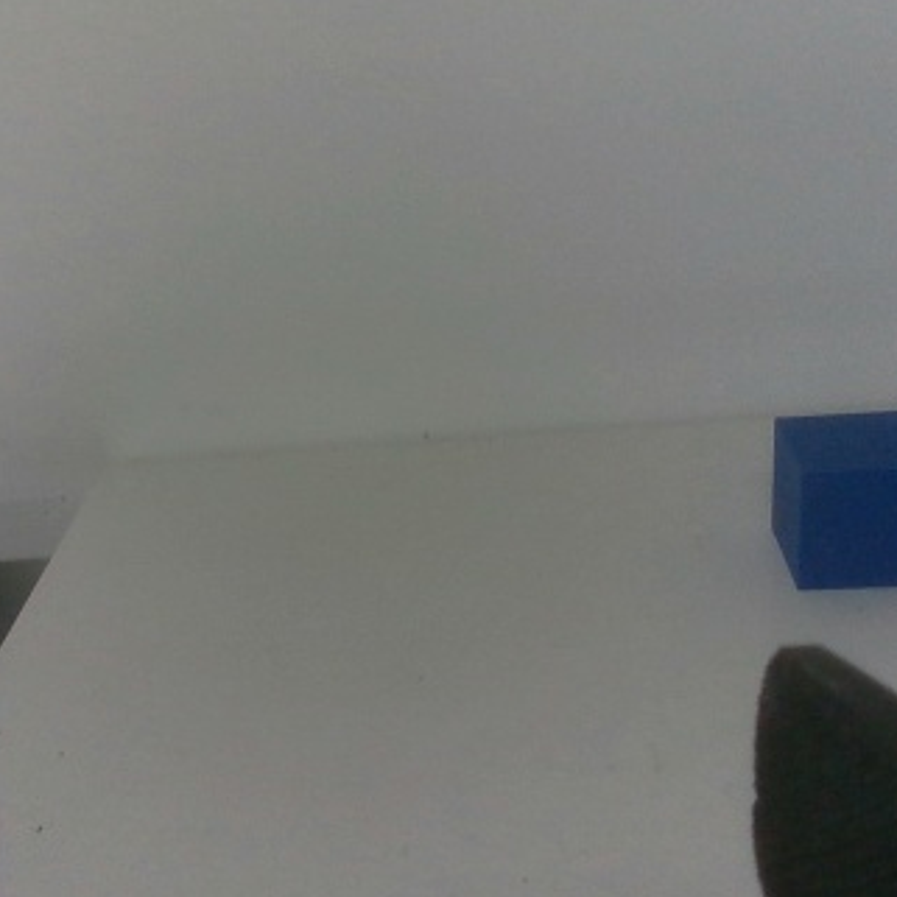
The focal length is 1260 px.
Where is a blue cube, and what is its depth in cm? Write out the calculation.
Location: (862, 465)
Edge pixels: (859, 414), (859, 585)
Size in pixels = 585 − 414 = 171 px
Real size ≈ 6.9 cm
Distance from the camera = focal length × real size ÷ size in pixels = 1260 × 6.9 ÷ 171 = 50.8 cm
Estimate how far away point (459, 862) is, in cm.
37.7
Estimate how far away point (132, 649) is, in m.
0.503
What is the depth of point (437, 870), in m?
0.376
